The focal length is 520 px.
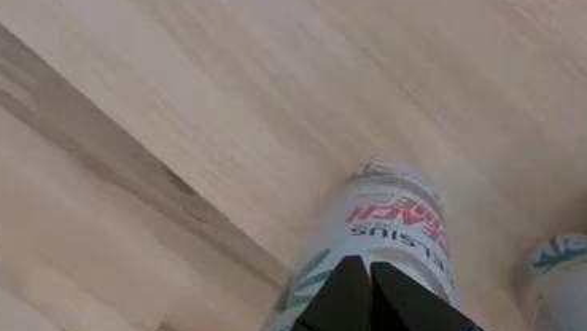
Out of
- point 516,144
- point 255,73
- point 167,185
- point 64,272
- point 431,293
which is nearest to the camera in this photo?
point 431,293

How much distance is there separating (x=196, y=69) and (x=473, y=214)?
155 mm

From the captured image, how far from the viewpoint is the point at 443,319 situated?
74mm

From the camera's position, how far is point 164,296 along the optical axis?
1.161 ft

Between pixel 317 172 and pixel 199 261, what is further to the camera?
pixel 199 261

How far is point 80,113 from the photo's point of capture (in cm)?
33.4

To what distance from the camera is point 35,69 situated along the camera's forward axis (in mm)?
333

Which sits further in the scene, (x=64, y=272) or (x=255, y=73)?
(x=64, y=272)

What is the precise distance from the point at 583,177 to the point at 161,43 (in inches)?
8.44

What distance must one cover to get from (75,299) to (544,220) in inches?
12.31

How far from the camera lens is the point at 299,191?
267mm

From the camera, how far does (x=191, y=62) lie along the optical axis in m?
0.26

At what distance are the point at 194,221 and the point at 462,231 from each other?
169 mm

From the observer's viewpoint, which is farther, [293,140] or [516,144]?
[293,140]

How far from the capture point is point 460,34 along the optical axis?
0.761 ft

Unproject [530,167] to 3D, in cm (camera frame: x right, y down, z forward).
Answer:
(11.3, 0.1, 23.8)

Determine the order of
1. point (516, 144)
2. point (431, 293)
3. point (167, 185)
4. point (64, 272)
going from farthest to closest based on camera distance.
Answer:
1. point (64, 272)
2. point (167, 185)
3. point (516, 144)
4. point (431, 293)

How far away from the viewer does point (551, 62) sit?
0.739 feet

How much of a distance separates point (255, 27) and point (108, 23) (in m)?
0.08

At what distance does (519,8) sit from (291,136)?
0.12 meters

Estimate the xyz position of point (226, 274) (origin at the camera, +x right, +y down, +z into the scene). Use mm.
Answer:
(-43, 72, 340)

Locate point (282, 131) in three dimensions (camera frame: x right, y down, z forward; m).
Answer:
(-0.005, -0.017, 0.262)

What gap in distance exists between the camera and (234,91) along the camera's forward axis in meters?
0.26
